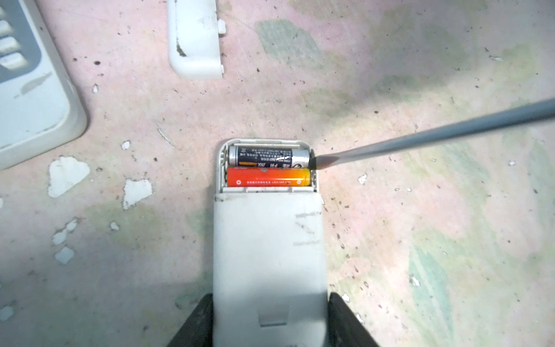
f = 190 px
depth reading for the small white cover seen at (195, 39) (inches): 4.0
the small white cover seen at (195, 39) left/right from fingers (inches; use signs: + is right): -1.5
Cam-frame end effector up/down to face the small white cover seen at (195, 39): up
